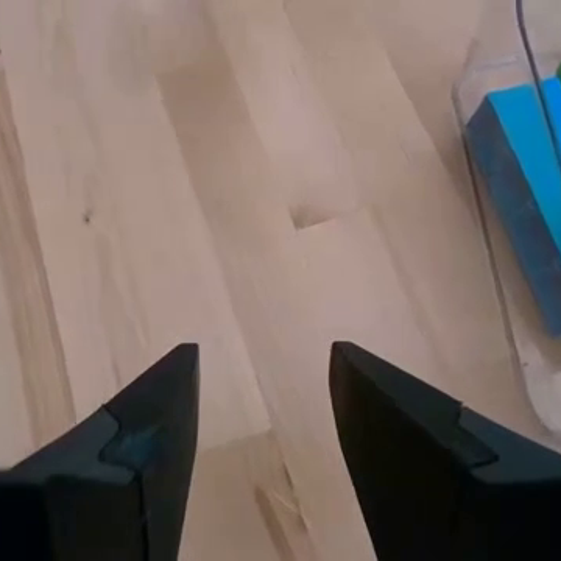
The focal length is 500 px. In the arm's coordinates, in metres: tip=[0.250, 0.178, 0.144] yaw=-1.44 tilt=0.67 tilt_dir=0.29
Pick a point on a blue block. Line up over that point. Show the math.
Blue block: pixel (508, 133)
Spot straight below the gripper: (286, 407)
Error right in the image ≈ 0.116 m
Error up in the image ≈ 0.132 m
Image right, in the arm's axes = (cos(yaw), sin(yaw)) = (cos(-1.44), sin(-1.44)) = (0.130, -0.991)
Image up, in the arm's axes = (-sin(yaw), cos(yaw)) = (0.991, 0.130)
Move = error right × image right + error up × image up = 0.116 × (0.130, -0.991) + 0.132 × (0.991, 0.130) = (0.146, -0.098) m
Goal = tip + move = (0.250, 0.178) + (0.146, -0.098) = (0.396, 0.080) m
Distance to move = √(0.146² + (-0.098)²) = 0.176 m
Lined up before moving (within 0.02 m)? 0.176 ≥ 0.02, so no
